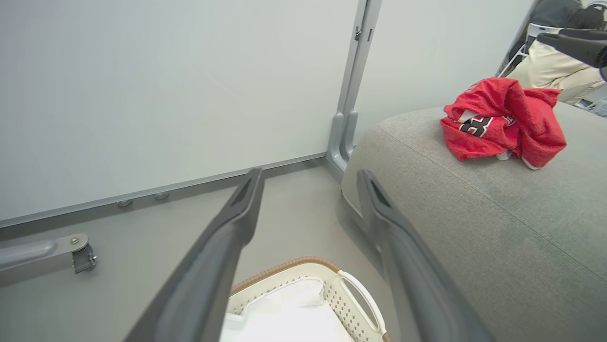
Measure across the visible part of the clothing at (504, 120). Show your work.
Real size ≈ 13.1 cm
Endpoints: (500, 154), (510, 78)
Size in pixels = √((510 - 500)² + (154 - 78)²) = 77 px
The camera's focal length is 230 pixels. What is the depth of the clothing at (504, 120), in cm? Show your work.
Depth = focal length × real size / size in pixels = 230 × 13.1 / 77 = 39.1 cm
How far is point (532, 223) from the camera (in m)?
0.340
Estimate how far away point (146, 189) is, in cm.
64.0
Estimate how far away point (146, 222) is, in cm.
65.6
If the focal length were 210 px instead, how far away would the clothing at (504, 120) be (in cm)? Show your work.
Depth = focal length × real size / size in pixels = 210 × 13.1 / 77 = 35.7 cm
